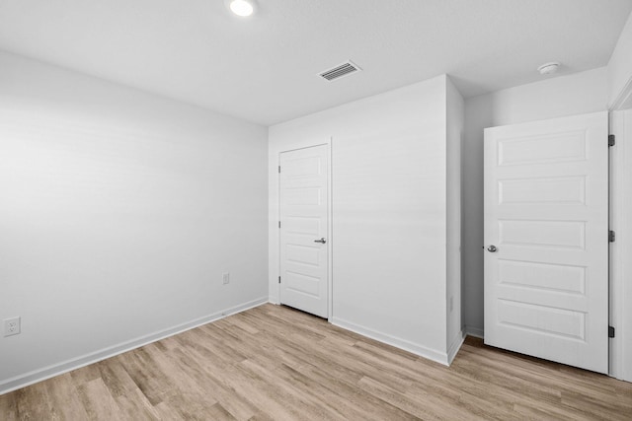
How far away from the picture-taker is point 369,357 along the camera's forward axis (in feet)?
8.26

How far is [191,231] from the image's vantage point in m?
3.14

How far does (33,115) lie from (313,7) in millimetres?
2278

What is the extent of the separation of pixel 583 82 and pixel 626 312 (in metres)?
1.86

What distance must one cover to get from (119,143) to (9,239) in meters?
1.09

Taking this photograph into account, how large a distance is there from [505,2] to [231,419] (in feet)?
9.73

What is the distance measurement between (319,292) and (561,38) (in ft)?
10.1

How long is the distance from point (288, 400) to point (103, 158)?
2.55 meters

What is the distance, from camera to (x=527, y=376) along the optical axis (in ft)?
7.22

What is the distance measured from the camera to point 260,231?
3.89 metres

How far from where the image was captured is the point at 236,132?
3.59 metres

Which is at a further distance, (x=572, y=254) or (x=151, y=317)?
(x=151, y=317)

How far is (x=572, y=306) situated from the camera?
230 centimetres

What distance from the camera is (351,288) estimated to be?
308 centimetres

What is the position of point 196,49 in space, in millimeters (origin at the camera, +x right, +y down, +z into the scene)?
(-877, -1177, 2062)

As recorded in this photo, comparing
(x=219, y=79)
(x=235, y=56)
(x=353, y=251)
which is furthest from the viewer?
(x=353, y=251)

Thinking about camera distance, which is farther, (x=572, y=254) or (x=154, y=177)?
(x=154, y=177)

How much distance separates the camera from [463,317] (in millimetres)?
2951

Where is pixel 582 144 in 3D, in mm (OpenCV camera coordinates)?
(2130, -529, 2258)

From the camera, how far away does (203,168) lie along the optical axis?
3.25m

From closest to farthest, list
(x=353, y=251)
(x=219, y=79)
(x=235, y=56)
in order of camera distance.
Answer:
(x=235, y=56) < (x=219, y=79) < (x=353, y=251)

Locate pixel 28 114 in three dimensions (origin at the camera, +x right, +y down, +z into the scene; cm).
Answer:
(-220, -73, 215)

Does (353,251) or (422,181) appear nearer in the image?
(422,181)
